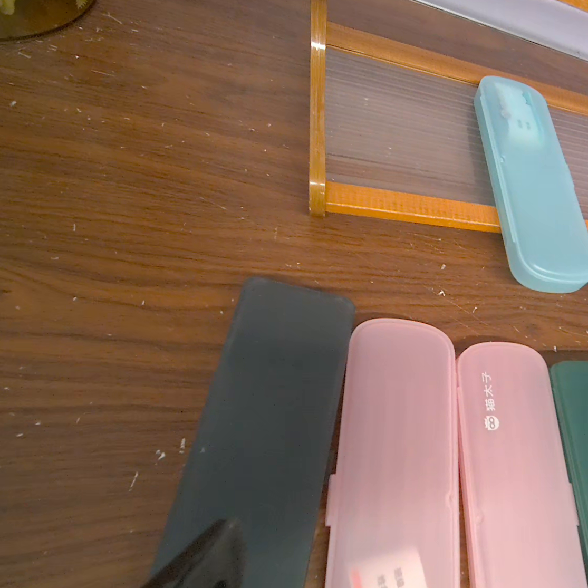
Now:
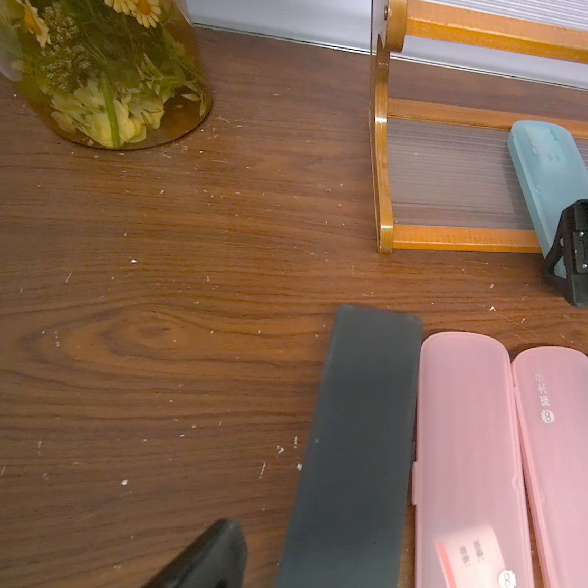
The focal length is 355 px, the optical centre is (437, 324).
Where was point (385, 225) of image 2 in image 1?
[316, 181]
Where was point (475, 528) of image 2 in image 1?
[398, 553]
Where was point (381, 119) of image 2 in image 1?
[318, 45]
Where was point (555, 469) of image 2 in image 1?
[494, 482]
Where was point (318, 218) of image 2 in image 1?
[237, 164]
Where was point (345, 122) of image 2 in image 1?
[282, 48]
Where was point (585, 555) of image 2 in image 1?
[519, 579]
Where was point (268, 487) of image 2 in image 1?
[140, 502]
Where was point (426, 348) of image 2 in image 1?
[357, 337]
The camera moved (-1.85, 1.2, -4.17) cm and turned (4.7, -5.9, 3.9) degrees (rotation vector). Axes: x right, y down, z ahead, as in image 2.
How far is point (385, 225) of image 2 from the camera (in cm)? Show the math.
In image 1: (316, 181)
Lens distortion: small, but non-square pixels can throw off triangulation
Depth by eye ≈ 29.8 cm
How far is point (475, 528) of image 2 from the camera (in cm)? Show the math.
In image 1: (398, 553)
Lens distortion: small, but non-square pixels can throw off triangulation
Depth by eye ≈ 22.8 cm
